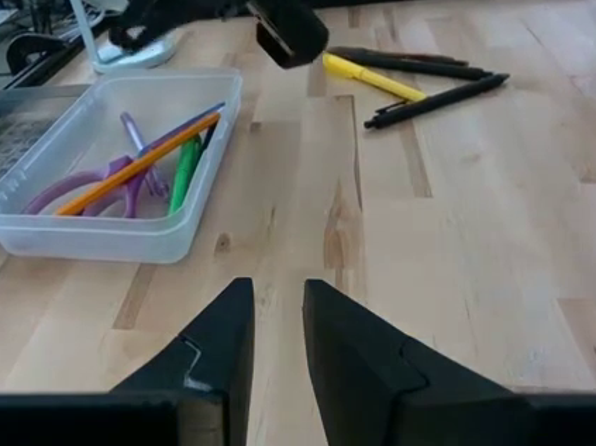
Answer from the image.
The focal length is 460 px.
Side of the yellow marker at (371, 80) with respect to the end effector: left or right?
right
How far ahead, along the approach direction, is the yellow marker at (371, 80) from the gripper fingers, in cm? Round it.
34
